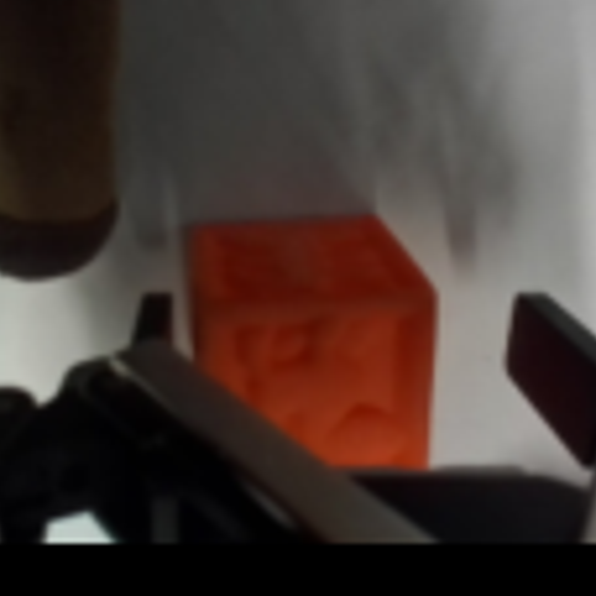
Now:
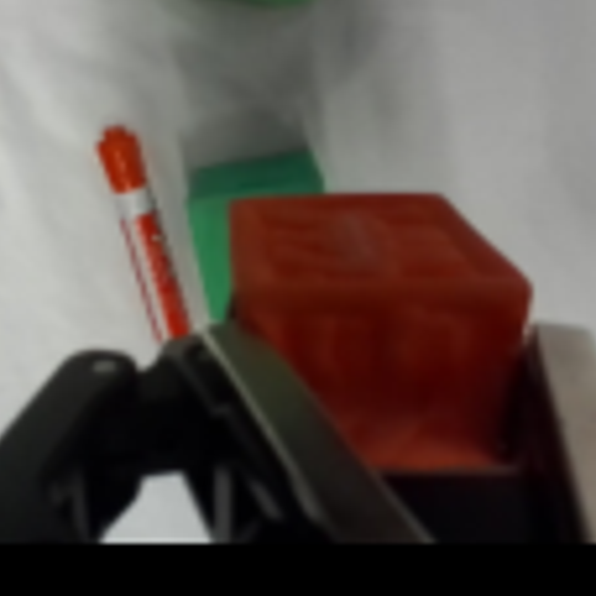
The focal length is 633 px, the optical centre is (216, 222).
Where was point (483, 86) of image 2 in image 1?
hidden
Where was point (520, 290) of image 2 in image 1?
on the gripper
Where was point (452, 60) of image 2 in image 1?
hidden
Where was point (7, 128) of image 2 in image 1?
out of view
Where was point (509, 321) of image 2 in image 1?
on the gripper
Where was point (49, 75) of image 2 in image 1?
out of view
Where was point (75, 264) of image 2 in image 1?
out of view
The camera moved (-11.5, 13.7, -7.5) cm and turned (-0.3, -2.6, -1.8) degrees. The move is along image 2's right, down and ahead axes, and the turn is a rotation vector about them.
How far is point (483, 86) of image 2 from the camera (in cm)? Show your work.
Same point in image 1: hidden, so can't triangulate
Depth ~ 28.2 cm
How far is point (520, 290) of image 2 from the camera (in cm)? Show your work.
Same point in image 1: it moves with the camera, so can't triangulate
Depth ~ 10.8 cm
